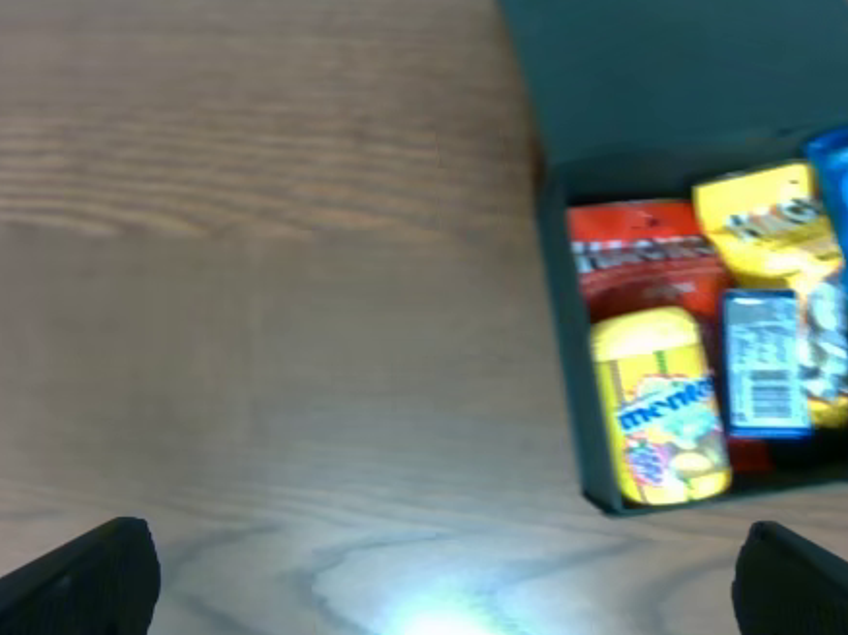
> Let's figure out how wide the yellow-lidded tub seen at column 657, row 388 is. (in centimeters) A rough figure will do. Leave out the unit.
5
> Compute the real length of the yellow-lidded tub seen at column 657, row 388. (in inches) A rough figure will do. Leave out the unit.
4
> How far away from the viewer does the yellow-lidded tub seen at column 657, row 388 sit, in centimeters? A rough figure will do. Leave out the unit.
30
